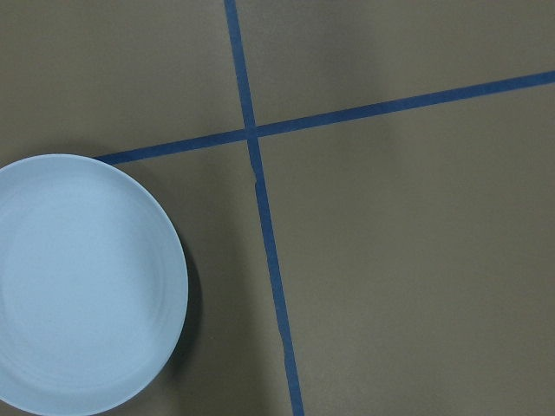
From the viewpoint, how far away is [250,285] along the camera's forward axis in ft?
1.204

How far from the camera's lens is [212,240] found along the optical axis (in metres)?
0.370

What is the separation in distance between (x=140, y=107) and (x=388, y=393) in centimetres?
34.6

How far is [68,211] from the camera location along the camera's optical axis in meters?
0.373

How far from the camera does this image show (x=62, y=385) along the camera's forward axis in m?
0.369

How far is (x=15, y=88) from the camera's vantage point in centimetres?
38.0

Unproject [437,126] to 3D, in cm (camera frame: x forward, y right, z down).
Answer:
(35.4, 14.0, -7.1)

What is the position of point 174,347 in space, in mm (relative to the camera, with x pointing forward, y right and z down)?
(346, -90, 122)

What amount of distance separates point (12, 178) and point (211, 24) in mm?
226

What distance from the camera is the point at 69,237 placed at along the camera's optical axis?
1.229 feet

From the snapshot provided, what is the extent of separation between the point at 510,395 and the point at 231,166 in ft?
1.052

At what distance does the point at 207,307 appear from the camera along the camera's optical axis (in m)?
0.371

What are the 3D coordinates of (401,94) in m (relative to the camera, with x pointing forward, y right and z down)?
(0.356, 0.109, -0.100)

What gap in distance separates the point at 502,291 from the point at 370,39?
0.825 ft

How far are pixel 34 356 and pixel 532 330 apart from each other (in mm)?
453

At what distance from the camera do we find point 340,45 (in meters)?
0.359

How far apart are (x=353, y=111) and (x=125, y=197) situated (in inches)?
8.57

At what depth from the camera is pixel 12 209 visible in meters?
0.368
